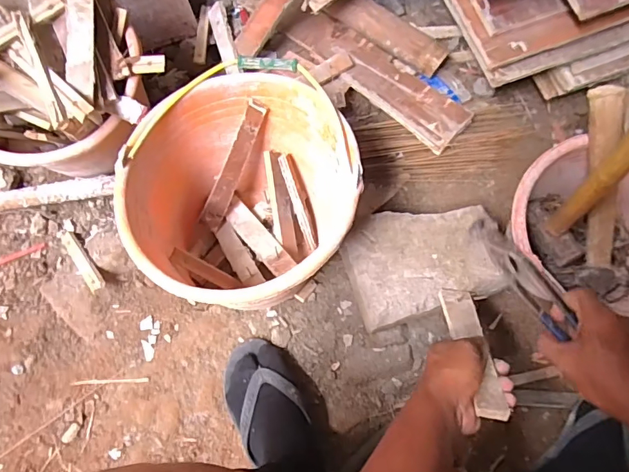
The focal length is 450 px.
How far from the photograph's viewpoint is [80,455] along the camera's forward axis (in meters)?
0.639

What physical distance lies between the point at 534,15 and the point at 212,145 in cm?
52.8

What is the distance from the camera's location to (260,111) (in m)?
0.636

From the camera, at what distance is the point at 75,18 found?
54.5 cm

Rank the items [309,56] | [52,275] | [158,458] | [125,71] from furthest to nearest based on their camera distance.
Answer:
[309,56]
[52,275]
[158,458]
[125,71]

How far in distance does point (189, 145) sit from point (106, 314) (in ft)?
0.987

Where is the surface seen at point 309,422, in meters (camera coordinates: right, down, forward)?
(-0.008, 0.261, 0.633)

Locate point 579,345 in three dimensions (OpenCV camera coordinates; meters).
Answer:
(0.237, 0.099, 0.430)

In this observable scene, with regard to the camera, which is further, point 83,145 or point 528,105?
point 528,105

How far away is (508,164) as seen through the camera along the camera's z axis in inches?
31.88

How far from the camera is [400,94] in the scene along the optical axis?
0.808 meters

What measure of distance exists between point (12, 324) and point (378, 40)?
0.811 meters

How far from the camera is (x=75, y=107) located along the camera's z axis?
0.521m

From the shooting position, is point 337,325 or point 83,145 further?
point 337,325

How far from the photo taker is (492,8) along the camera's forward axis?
73.9 cm

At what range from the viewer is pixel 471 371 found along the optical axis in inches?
17.43

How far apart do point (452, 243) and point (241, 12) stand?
614 millimetres

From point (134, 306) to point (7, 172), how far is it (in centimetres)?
35.0

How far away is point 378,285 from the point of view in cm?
64.2

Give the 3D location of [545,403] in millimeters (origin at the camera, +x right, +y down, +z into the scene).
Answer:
(353, 259, 729)

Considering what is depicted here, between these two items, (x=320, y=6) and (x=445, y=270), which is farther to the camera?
(x=320, y=6)

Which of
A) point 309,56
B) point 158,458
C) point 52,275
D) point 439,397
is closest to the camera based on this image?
point 439,397

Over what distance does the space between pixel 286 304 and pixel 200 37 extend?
0.544m
